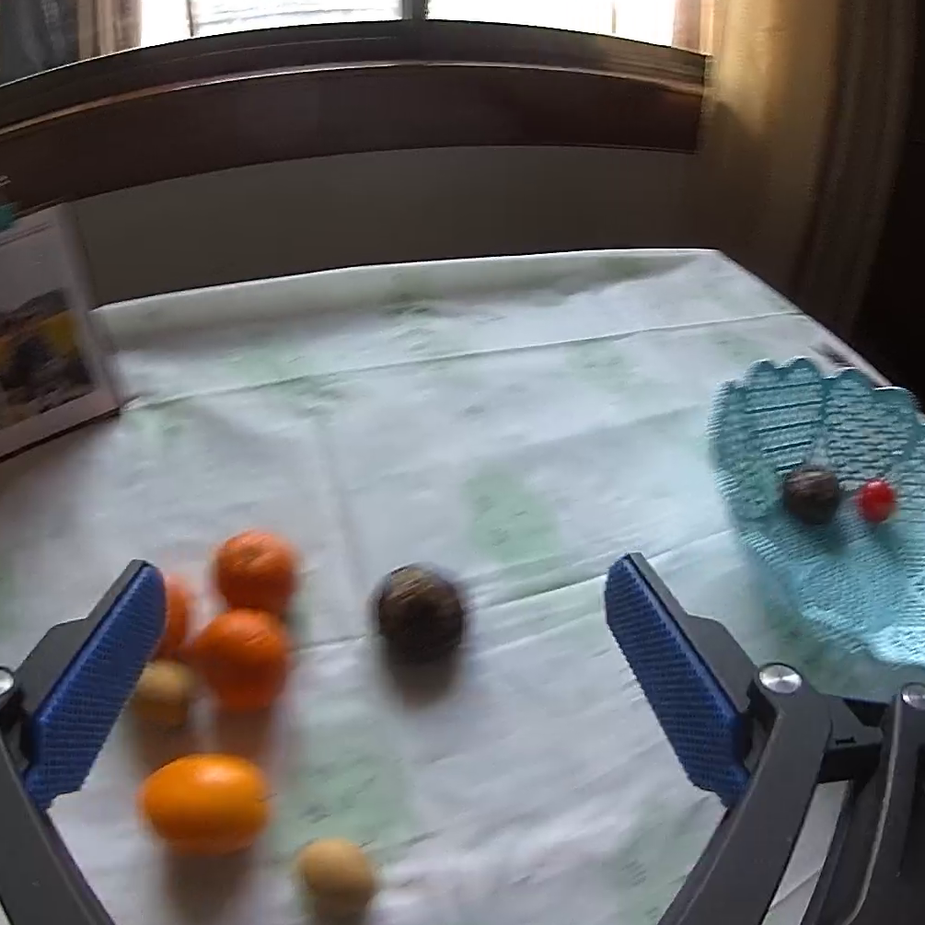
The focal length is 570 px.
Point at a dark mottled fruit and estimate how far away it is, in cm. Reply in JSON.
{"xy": [419, 607], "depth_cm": 20.9}
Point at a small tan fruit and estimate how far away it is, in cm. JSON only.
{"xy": [163, 690], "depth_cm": 18.0}
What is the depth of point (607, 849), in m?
0.14
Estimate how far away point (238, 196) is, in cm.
66.1
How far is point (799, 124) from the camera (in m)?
0.60
